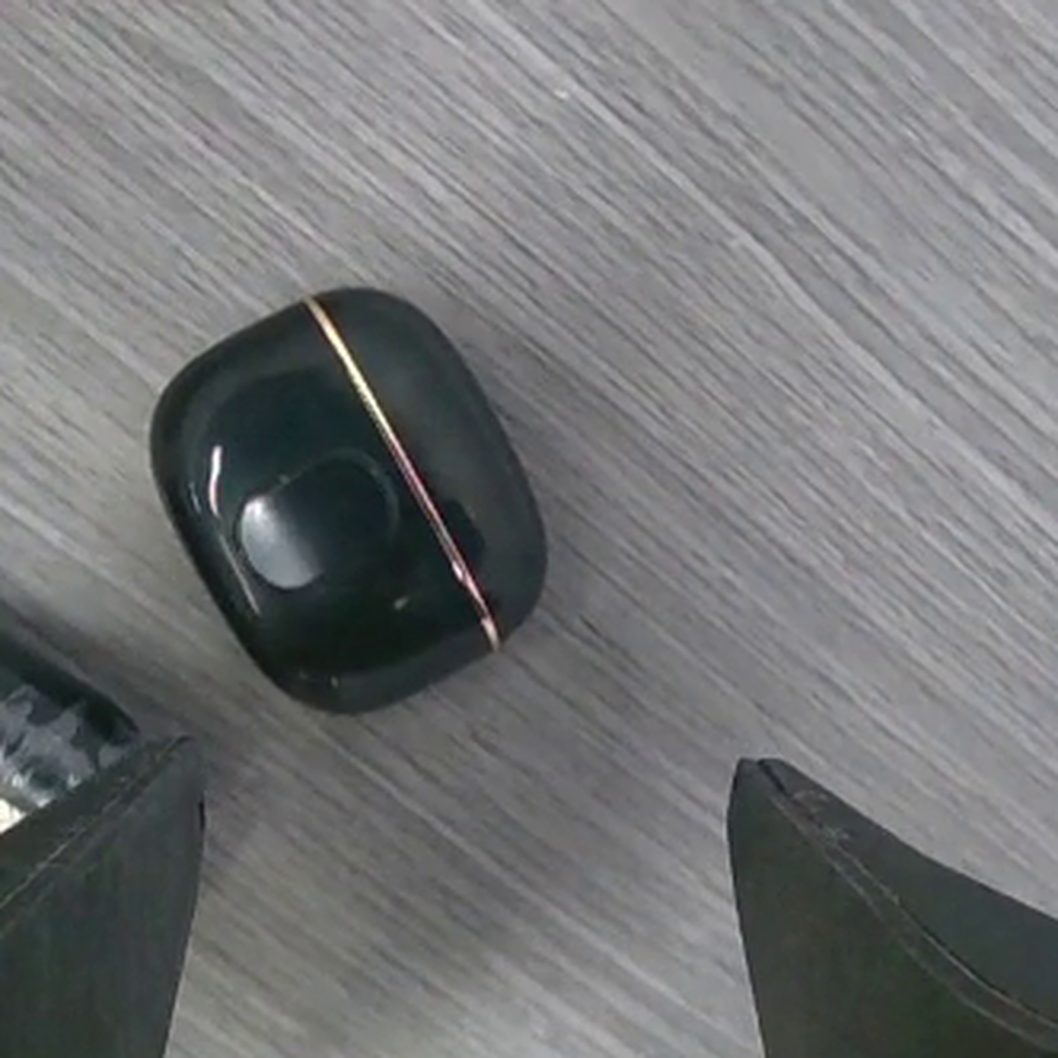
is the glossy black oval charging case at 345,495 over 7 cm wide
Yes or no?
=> No
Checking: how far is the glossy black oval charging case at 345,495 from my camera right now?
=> Roughly 16.0 cm
